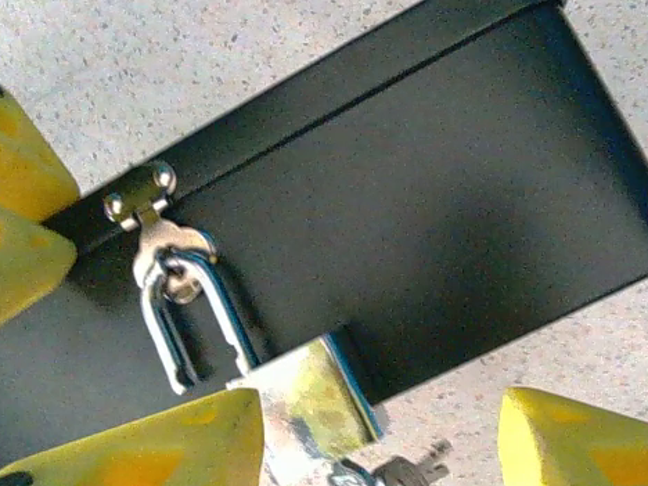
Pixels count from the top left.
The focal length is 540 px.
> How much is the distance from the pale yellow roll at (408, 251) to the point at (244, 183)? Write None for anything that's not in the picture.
None
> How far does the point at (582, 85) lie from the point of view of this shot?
It's 12.1 cm away.
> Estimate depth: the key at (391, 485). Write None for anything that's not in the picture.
It's roughly 13.8 cm from the lens.
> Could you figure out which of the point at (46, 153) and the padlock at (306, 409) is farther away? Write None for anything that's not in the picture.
The point at (46, 153), it's more distant.
